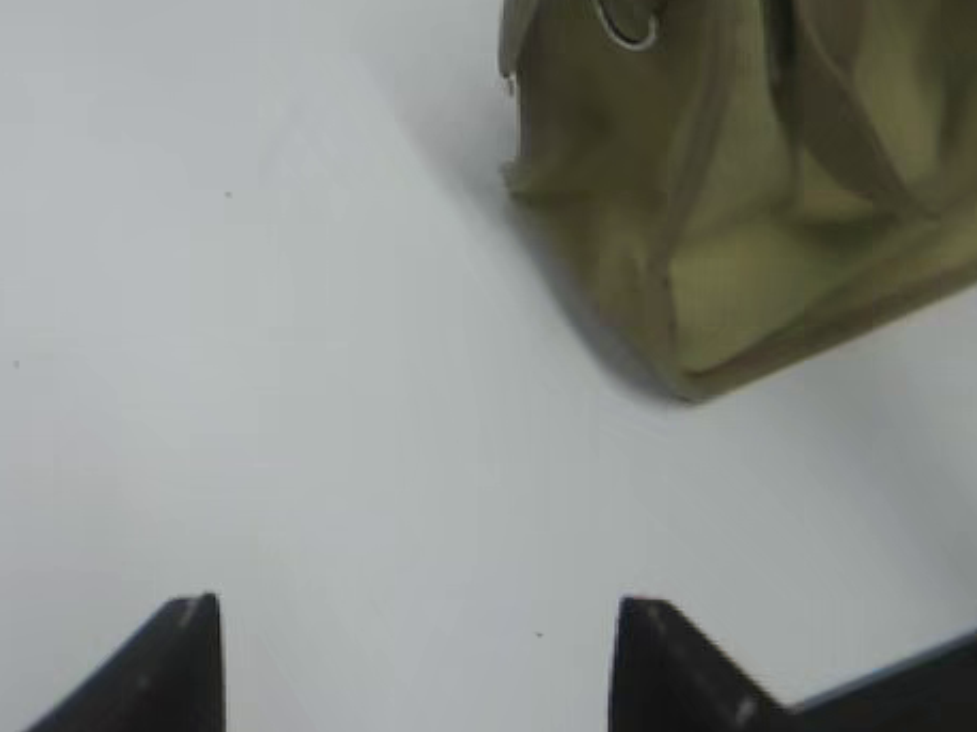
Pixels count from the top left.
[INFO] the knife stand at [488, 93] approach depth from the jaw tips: not found
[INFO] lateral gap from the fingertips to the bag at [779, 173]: 5.2 in to the right
